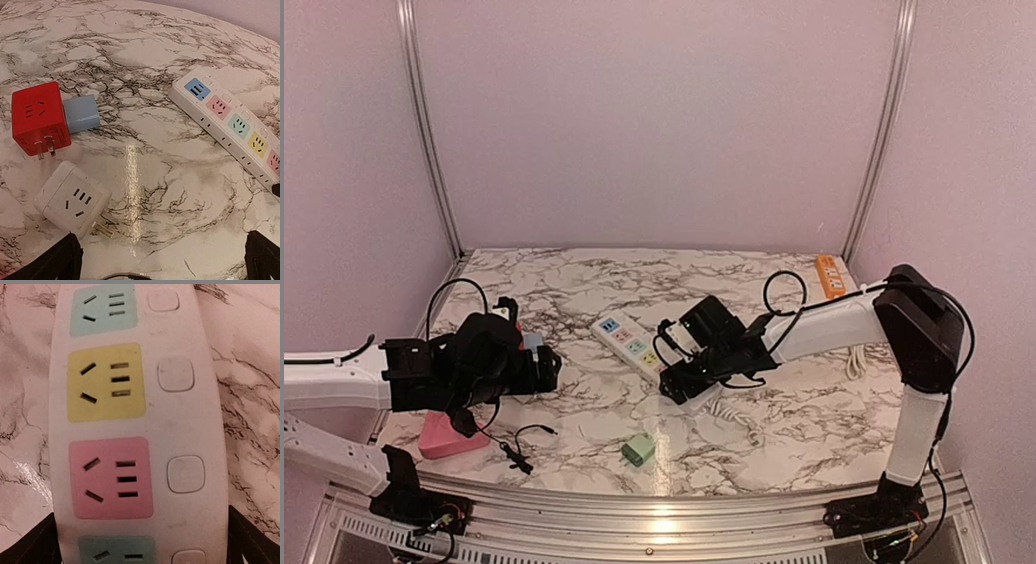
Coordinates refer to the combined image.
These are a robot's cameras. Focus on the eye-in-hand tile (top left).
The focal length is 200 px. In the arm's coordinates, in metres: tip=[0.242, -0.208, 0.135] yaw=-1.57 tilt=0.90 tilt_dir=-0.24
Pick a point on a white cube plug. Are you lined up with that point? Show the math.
White cube plug: at (73, 200)
Where the gripper would land if it went straight down: (131, 237)
Offset right in the picture ≈ -0.061 m
Offset up in the picture ≈ 0.031 m
Picture right, in the arm's axes = (cos(yaw), sin(yaw)) = (cos(-1.57), sin(-1.57)) = (0.001, -1.000)
Picture up, in the arm's axes = (-sin(yaw), cos(yaw)) = (1.000, 0.001)
Move = offset right × picture right + offset up × picture up = -0.061 × (0.001, -1.000) + 0.031 × (1.000, 0.001) = (0.031, 0.061) m
Goal = tip + move = (0.242, -0.208) + (0.031, 0.061) = (0.273, -0.147) m
Distance to move = √(0.031² + 0.061²) = 0.068 m
Lined up (within 0.02 m)? 0.068 ≥ 0.02, so no
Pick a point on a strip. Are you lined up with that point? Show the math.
Strip: at (239, 125)
Where the gripper would land if it went straight down: (131, 237)
Offset right in the picture ≈ 0.150 m
Offset up in the picture ≈ 0.151 m
Picture right, in the arm's axes = (cos(yaw), sin(yaw)) = (cos(-1.57), sin(-1.57)) = (0.001, -1.000)
Picture up, in the arm's axes = (-sin(yaw), cos(yaw)) = (1.000, 0.001)
Move = offset right × picture right + offset up × picture up = 0.150 × (0.001, -1.000) + 0.151 × (1.000, 0.001) = (0.151, -0.150) m
Goal = tip + move = (0.242, -0.208) + (0.151, -0.150) = (0.393, -0.358) m
Distance to move = √(0.151² + (-0.150)²) = 0.213 m
Lined up (within 0.02 m)? 0.213 ≥ 0.02, so no
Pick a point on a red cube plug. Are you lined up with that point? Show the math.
Red cube plug: at (36, 124)
Where the gripper would land if it went straight down: (131, 237)
Offset right in the picture ≈ -0.111 m
Offset up in the picture ≈ 0.100 m
Picture right, in the arm's axes = (cos(yaw), sin(yaw)) = (cos(-1.57), sin(-1.57)) = (0.001, -1.000)
Picture up, in the arm's axes = (-sin(yaw), cos(yaw)) = (1.000, 0.001)
Move = offset right × picture right + offset up × picture up = -0.111 × (0.001, -1.000) + 0.100 × (1.000, 0.001) = (0.100, 0.111) m
Goal = tip + move = (0.242, -0.208) + (0.100, 0.111) = (0.342, -0.097) m
Distance to move = √(0.100² + 0.111²) = 0.149 m
Lined up (within 0.02 m)? 0.149 ≥ 0.02, so no
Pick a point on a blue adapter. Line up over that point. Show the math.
Blue adapter: at (81, 114)
Where the gripper would land if it went straight down: (131, 237)
Offset right in the picture ≈ -0.071 m
Offset up in the picture ≈ 0.137 m
Picture right, in the arm's axes = (cos(yaw), sin(yaw)) = (cos(-1.57), sin(-1.57)) = (0.001, -1.000)
Picture up, in the arm's axes = (-sin(yaw), cos(yaw)) = (1.000, 0.001)
Move = offset right × picture right + offset up × picture up = -0.071 × (0.001, -1.000) + 0.137 × (1.000, 0.001) = (0.137, 0.071) m
Goal = tip + move = (0.242, -0.208) + (0.137, 0.071) = (0.379, -0.137) m
Distance to move = √(0.137² + 0.071²) = 0.154 m
Lined up to begin with (within 0.02 m)? 0.154 ≥ 0.02, so no
